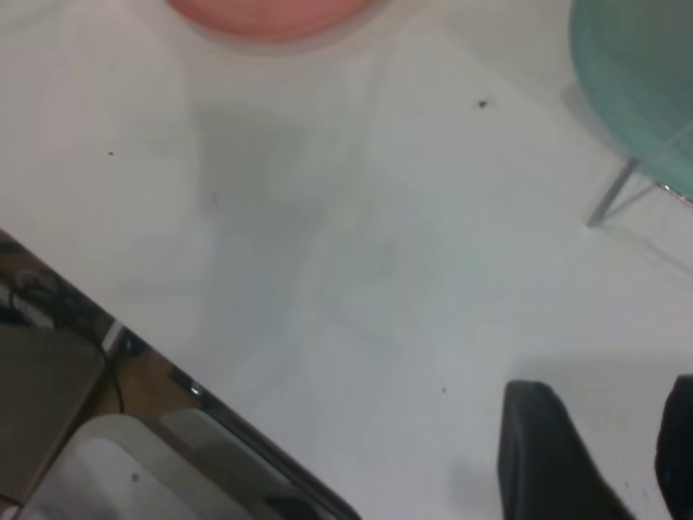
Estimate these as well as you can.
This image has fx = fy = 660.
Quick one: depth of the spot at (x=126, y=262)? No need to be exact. 17 inches.
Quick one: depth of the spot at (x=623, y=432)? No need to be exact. 14 inches.
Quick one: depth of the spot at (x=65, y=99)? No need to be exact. 19 inches.
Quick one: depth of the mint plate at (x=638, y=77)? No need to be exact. 13 inches.
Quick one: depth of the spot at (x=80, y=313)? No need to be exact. 50 inches.
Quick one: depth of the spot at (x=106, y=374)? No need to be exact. 55 inches.
